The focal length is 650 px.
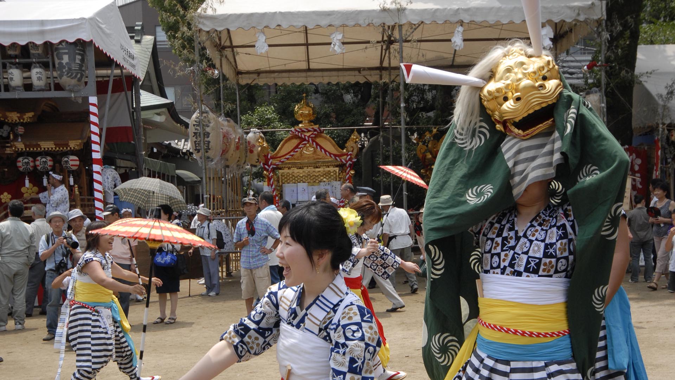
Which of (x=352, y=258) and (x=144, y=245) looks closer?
(x=352, y=258)

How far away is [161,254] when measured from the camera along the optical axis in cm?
901

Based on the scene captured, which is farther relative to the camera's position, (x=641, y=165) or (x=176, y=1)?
(x=176, y=1)

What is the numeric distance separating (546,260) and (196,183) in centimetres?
2604

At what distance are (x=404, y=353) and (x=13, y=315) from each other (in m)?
5.87

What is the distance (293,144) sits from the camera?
13672mm

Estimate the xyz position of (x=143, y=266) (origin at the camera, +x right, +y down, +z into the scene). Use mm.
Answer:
(-3612, 1427, 12164)

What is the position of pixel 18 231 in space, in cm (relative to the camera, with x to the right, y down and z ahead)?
(-448, 58, 915)

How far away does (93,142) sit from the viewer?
33.9ft

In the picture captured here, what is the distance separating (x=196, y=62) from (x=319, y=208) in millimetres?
9458

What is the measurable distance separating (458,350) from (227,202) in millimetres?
11185

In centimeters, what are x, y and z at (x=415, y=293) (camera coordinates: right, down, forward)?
(129, 172, 1078)

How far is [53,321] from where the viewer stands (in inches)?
333

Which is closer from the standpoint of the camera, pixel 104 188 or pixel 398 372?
pixel 398 372

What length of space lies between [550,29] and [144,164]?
11.5 metres

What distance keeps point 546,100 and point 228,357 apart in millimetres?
1471

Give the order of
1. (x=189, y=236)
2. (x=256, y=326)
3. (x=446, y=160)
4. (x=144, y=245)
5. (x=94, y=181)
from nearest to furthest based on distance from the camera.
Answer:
(x=256, y=326)
(x=446, y=160)
(x=189, y=236)
(x=94, y=181)
(x=144, y=245)

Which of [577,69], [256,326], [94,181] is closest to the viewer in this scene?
[256,326]

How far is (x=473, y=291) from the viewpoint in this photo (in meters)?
2.69

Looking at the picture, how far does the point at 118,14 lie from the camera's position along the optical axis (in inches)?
456

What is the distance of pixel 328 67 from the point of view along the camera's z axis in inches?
599

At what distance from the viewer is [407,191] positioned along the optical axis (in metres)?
16.9

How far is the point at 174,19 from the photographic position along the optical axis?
14883mm
